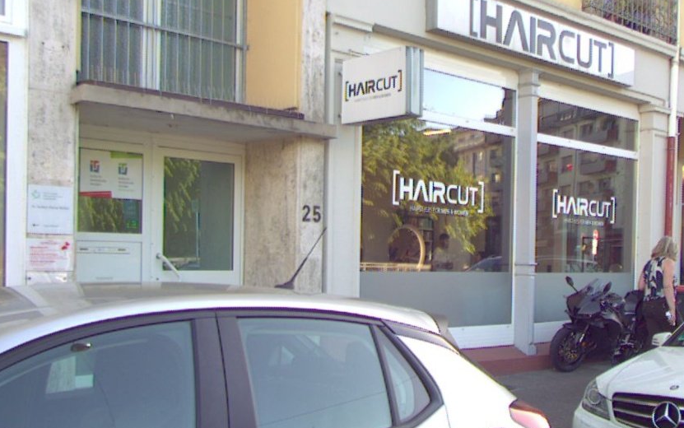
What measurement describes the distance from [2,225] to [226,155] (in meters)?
2.66

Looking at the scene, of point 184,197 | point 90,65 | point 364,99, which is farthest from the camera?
point 184,197

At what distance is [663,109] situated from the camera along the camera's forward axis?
12.2 m

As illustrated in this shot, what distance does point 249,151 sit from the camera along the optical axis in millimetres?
8355

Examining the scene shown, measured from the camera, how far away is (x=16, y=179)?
6051 mm

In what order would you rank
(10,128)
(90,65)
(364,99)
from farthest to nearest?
(364,99)
(90,65)
(10,128)

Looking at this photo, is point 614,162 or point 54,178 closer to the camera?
point 54,178

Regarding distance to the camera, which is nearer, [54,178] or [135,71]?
[54,178]

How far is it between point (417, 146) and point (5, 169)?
1101 cm

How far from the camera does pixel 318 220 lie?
787cm

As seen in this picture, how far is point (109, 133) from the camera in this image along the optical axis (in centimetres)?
745

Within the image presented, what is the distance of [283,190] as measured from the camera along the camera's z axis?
790 cm

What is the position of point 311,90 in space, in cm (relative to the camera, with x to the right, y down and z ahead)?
(-30, -112, 782)

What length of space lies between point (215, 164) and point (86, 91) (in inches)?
110

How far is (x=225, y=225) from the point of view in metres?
8.64

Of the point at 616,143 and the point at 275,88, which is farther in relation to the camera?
the point at 616,143

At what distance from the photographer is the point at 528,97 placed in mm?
10175

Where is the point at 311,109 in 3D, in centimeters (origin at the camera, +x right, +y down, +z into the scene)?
(-30, -94, 781)

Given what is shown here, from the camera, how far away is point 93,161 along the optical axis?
7.33 m

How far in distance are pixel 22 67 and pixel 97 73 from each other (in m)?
1.11

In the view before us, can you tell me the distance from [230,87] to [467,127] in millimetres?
2914

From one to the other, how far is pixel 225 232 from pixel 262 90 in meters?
1.54

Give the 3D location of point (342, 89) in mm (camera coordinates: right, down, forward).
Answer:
(-7, -1177, 8137)
